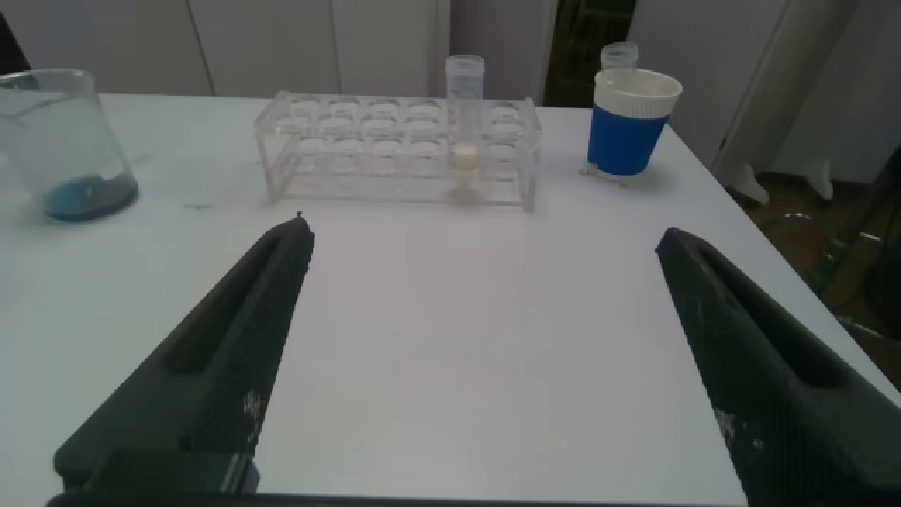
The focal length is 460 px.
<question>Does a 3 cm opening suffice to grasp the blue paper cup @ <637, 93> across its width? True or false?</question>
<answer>False.</answer>
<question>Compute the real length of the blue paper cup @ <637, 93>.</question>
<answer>10.0 cm.</answer>
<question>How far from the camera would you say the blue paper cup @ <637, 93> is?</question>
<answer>43.1 cm.</answer>
